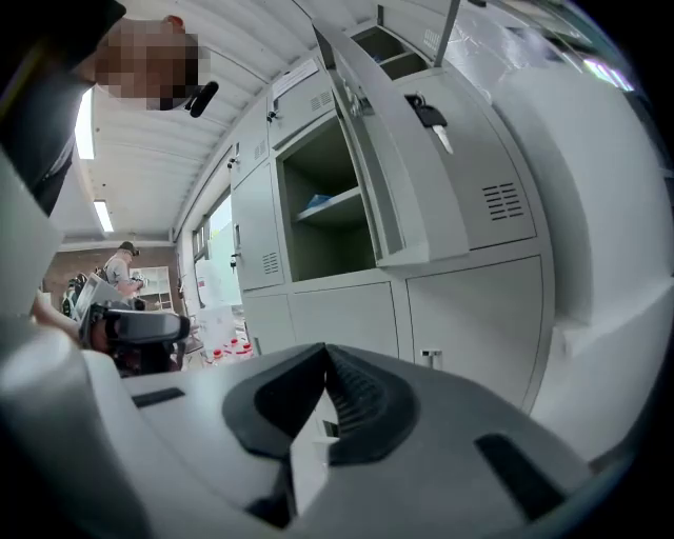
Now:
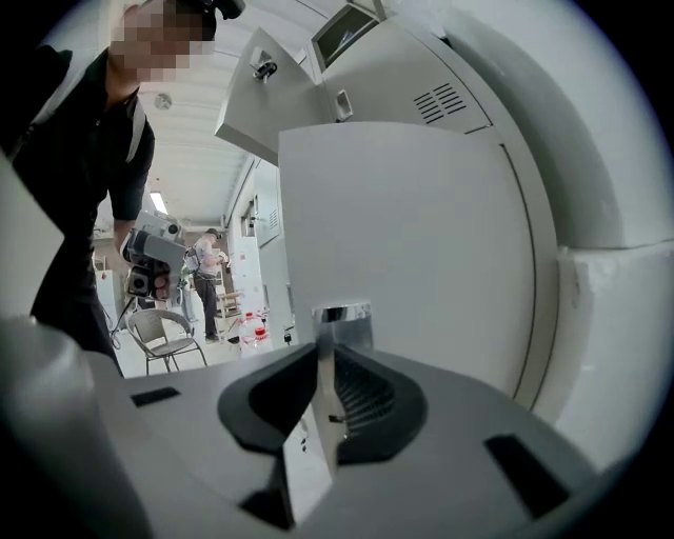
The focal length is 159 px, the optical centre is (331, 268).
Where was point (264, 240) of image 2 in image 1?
[254, 285]
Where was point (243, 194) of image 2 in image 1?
[197, 206]
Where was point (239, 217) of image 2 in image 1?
[190, 231]
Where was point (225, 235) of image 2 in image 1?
[175, 251]
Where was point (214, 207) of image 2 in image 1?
[163, 219]
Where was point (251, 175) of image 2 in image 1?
[208, 187]
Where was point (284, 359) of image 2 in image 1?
on the gripper
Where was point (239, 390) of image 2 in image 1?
on the gripper
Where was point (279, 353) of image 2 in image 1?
on the gripper
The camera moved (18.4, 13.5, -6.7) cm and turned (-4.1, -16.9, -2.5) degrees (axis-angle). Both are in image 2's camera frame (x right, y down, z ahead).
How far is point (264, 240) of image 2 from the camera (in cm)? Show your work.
In image 1: (254, 285)
Lens distortion: small
Without the rotation = (254, 285) rotated by (4.1, 16.9, 2.5) degrees = (306, 270)
Parallax in x = 306 - 264 = 42 px
Pixels from centre = 306 - 331 = -25 px
Depth = (focal length * move right - pixels from centre * move ahead) / parallax = (159 * 18.4 - (-25) * (-6.7)) / 42 = (2925.6 - 167.5) / 42 = 2758.1 / 42 = 65.7 cm
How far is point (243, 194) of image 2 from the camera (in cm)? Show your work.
In image 1: (197, 206)
Lens distortion: too large to triangulate
Estimated depth: about 294.0 cm
